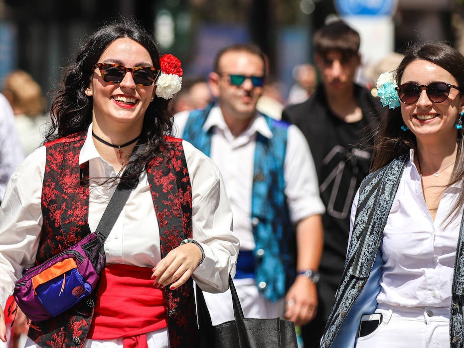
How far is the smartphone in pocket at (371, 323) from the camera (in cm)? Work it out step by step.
Endpoints: (360, 322), (381, 322)
Real size ≈ 9.0 cm
Size in pixels = 381 - 360 = 21 px
Focal length ≈ 2020 px
Depth = focal length · real size / size in pixels = 2020 · 9.0 / 21 = 865.7 cm
